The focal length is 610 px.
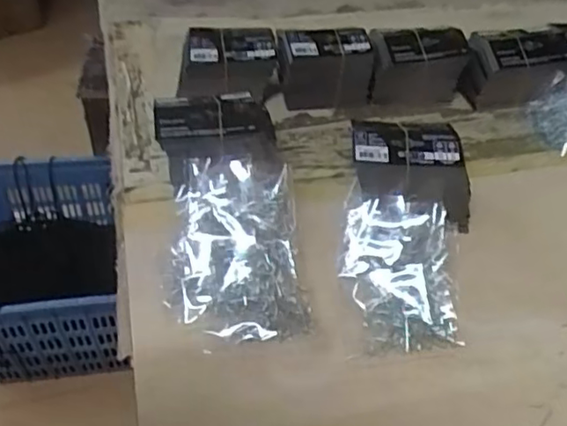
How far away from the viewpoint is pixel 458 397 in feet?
1.450

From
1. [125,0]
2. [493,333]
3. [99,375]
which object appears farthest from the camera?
[99,375]

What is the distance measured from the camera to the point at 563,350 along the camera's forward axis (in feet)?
1.561

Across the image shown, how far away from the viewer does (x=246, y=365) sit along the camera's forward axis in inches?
17.88

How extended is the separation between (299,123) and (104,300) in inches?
20.43

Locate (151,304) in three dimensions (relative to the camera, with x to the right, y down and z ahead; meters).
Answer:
(-0.107, 0.074, 0.492)

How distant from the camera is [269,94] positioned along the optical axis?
696 millimetres

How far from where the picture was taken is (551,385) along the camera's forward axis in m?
0.453

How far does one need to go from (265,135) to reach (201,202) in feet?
0.293

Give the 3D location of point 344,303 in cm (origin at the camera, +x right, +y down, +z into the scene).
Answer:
(5.0, 7.4, 49.4)

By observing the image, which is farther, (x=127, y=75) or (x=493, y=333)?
(x=127, y=75)

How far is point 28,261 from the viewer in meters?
1.294

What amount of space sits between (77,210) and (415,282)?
1028 millimetres

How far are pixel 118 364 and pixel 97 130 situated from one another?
47.1cm

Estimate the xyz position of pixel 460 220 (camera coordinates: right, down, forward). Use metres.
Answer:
(0.161, 0.007, 0.550)

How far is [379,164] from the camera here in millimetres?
540

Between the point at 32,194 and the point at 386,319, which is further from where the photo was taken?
the point at 32,194

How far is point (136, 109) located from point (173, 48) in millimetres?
147

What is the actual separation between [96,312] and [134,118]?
485 mm

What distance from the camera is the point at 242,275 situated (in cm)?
49.4

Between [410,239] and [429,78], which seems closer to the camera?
[410,239]

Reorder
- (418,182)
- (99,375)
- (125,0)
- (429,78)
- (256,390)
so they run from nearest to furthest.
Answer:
(256,390) → (418,182) → (429,78) → (125,0) → (99,375)

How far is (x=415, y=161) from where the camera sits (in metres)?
0.539
